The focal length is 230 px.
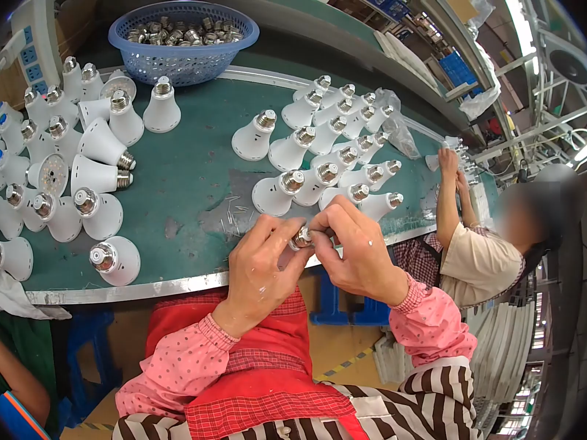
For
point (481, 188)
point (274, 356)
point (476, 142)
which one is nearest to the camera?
point (274, 356)

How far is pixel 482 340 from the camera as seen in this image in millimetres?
806

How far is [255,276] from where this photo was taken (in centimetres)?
23.4

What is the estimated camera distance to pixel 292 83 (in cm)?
45.8

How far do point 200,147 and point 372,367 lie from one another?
174.3 centimetres

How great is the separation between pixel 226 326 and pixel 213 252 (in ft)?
0.35

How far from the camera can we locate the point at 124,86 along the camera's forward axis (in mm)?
235

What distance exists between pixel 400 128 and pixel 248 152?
0.47 metres

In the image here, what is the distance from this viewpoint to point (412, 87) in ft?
2.62

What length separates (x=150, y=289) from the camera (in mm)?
244

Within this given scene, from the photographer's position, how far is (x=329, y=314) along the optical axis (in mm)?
1083

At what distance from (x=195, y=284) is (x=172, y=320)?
0.16m

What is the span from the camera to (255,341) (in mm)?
380

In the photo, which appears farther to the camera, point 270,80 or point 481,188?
point 481,188

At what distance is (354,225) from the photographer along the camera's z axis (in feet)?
0.74

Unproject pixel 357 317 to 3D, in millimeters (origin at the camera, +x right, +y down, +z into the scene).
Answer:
(297, 447, 945)

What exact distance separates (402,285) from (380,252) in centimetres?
6.1

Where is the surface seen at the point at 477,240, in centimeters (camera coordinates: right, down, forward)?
(49.7, 5.1, 45.3)

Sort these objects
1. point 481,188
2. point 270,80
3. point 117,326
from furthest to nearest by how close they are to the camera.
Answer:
point 481,188 → point 117,326 → point 270,80

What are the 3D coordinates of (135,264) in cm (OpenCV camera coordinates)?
(-20.3, 5.7, 23.4)

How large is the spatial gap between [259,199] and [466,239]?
53.7cm

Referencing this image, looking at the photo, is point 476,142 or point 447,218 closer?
point 447,218

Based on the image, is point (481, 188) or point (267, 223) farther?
point (481, 188)
